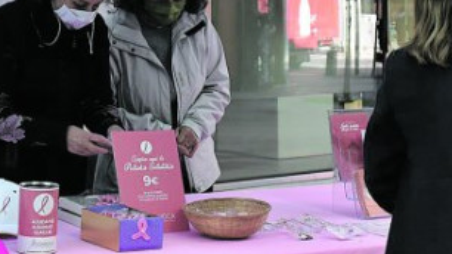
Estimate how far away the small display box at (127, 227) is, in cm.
273.0
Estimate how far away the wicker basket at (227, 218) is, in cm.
289.5
